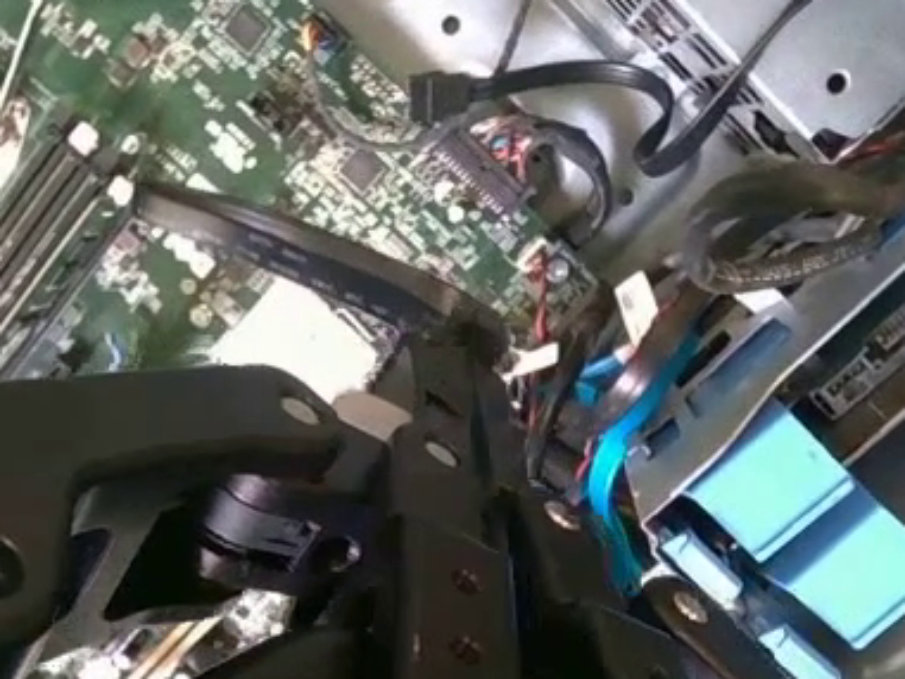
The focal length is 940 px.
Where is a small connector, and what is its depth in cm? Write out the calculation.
Pixel: (442, 96)
Opposite edges: (409, 98), (473, 98)
Size in pixels = 473 - 409 = 64 px
Real size ≈ 2.0 cm
Distance = focal length · real size / size in pixels = 940 · 2.0 / 64 = 29.4 cm
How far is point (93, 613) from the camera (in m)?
0.093
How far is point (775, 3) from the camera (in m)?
0.218
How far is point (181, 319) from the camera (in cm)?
34.1
